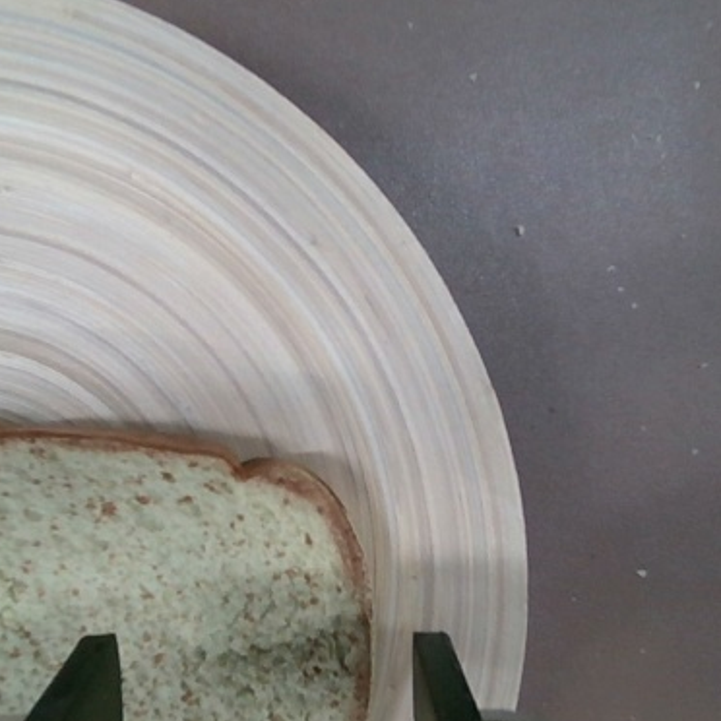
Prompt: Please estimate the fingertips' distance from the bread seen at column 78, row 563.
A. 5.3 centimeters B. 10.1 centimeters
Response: A

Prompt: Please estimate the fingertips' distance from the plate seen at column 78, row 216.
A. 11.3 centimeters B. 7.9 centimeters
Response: A

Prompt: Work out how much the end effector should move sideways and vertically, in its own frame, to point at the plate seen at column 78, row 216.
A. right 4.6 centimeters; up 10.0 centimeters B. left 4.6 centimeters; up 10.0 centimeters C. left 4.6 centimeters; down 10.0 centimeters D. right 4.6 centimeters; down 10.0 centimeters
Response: B

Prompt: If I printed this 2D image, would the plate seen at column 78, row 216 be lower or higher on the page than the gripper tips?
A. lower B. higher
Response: B

